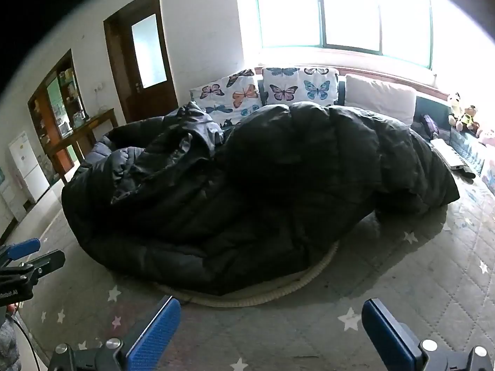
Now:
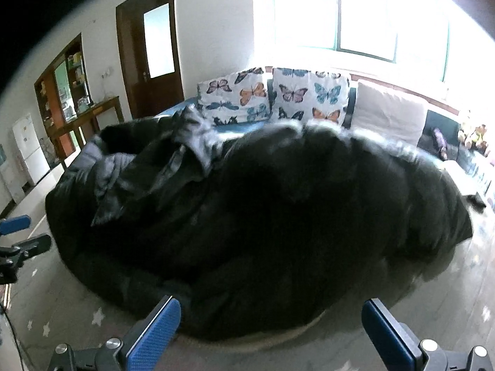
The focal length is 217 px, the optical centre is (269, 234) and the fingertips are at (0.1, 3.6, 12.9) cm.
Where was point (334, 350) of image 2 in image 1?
[337, 297]
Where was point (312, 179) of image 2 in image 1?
[300, 144]
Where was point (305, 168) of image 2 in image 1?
[293, 134]
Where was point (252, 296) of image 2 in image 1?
[256, 251]
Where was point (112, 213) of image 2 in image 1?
[130, 192]
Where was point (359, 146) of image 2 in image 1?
[335, 113]
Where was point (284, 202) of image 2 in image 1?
[278, 165]
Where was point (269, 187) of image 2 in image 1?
[265, 154]
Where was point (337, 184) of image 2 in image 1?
[320, 144]
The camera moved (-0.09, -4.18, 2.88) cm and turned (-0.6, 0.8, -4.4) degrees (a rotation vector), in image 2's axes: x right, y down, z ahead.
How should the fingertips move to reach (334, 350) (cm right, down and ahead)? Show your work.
In image 1: (337, 297)
Lens distortion: too large to triangulate
Depth by eye ≈ 17.6 cm
Right of the camera ≈ 6.1 cm
Down from the camera ≈ 10.8 cm
From the fingertips = (right, down, depth) − fingertips = (6.1, 10.8, 17.6) − (0.1, 3.6, 12.9) = (6.0, 7.2, 4.7) cm
Would the fingertips close on that exact spot? no
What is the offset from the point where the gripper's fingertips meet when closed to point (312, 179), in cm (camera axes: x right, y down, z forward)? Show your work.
In image 1: (300, 144)
Lens distortion: too large to triangulate
Depth by eye ≈ 15.5 cm
Right of the camera ≈ 3.2 cm
Down from the camera ≈ -4.1 cm
From the fingertips = (right, down, depth) − fingertips = (3.2, -4.1, 15.5) − (0.1, 3.6, 12.9) = (3.1, -7.7, 2.6) cm
Would the fingertips close on that exact spot? no
